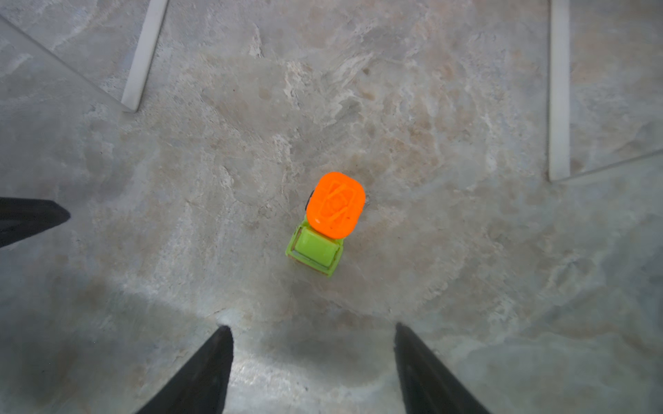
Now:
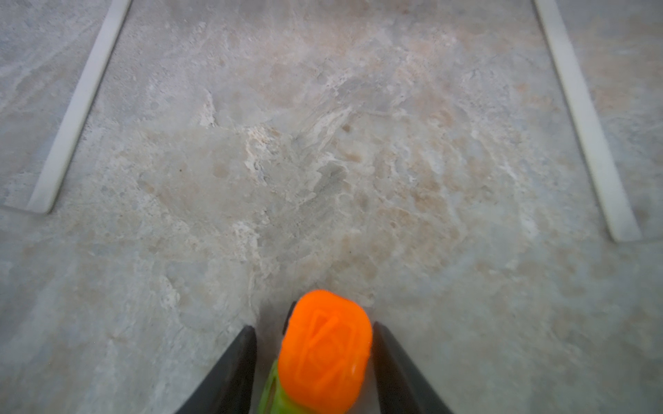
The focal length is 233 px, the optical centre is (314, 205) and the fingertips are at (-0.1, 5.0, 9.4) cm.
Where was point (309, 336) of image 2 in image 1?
[327, 193]
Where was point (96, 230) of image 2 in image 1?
[172, 128]
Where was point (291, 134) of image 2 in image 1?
[322, 71]
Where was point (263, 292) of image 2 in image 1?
[292, 185]
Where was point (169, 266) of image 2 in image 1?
[226, 160]
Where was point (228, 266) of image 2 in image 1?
[268, 165]
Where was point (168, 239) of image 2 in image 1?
[225, 141]
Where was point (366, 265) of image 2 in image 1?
[366, 175]
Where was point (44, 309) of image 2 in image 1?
[140, 178]
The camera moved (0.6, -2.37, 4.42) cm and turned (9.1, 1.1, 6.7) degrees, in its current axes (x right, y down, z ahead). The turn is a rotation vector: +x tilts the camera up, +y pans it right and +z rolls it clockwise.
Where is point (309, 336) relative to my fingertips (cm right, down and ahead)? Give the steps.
Match in image 1: (327, 193)
Lens distortion: small
Without the rotation = (327, 193) rotated by (-9.1, -1.1, -6.7) degrees = (323, 229)
Disparity in y = 229 - 336 = -107 px
Pixels from centre = 229 - 205 = 24 px
Depth = (focal length * move down - pixels from centre * move ahead) / disparity = (233 * (-2.37) - 24 * 4.42) / (-107) = (-552.21 - 106.08) / (-107) = -658.29 / (-107) = 6.2 cm
Right of the camera ≈ -0.1 cm
Down from the camera ≈ 3.2 cm
From the fingertips = (right, down, depth) - fingertips = (-0.1, 3.2, 6.2) - (-0.1, 5.0, 9.4) = (0.0, -1.8, -3.2) cm
Would the fingertips close on that exact spot? no
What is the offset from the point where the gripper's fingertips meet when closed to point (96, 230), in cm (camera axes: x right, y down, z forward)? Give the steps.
Match in image 1: (172, 128)
Lens distortion: small
Without the rotation = (172, 128) rotated by (-9.1, -1.1, -6.7) degrees = (165, 183)
Disparity in x = 165 - 96 = 69 px
Pixels from centre = 165 - 314 = -149 px
Depth = (focal length * move right - pixels from centre * move ahead) / disparity = (233 * 0.6 - (-149) * 4.42) / 69 = (139.8 - (-658.58)) / 69 = 798.38 / 69 = 11.6 cm
Right of the camera = (x - centre x) * depth / focal length = (96 - 314) * 11.6 / 233 = -10.9 cm
Down from the camera = (y - centre y) * depth / focal length = (230 - 205) * 11.6 / 233 = 1.2 cm
From the fingertips = (right, down, depth) - fingertips = (-10.9, 1.2, 11.6) - (-0.1, 5.0, 9.4) = (-10.8, -3.8, 2.2) cm
Would the fingertips close on that exact spot? no
